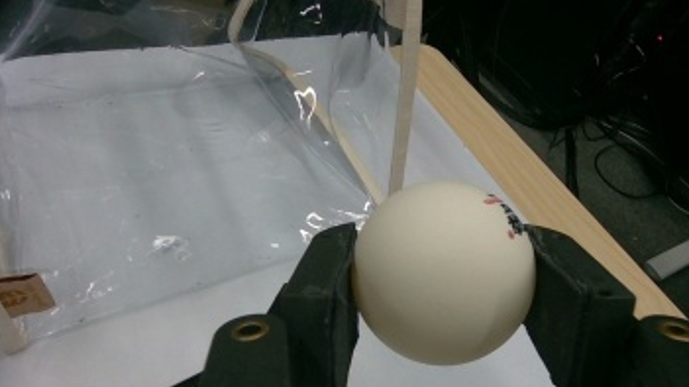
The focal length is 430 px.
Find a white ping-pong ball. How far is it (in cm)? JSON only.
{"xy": [442, 268], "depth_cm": 7.9}
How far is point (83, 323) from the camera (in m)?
0.246
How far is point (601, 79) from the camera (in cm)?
159.9
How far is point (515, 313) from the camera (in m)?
0.084
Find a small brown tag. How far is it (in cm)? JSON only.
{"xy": [20, 291], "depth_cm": 20.4}
